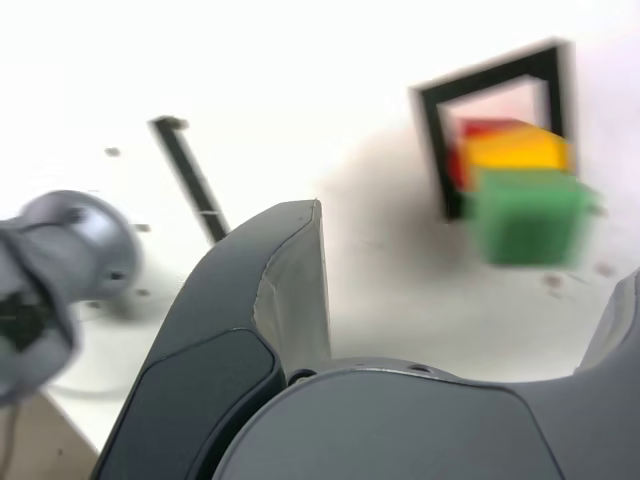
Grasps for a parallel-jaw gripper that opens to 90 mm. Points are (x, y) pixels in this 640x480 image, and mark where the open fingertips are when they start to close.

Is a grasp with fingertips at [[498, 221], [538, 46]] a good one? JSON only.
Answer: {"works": false, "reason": "finger_hits_object"}

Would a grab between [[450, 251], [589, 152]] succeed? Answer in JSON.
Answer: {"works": true}

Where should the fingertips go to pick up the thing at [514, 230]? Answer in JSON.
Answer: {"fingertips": [[459, 254], [579, 149]]}

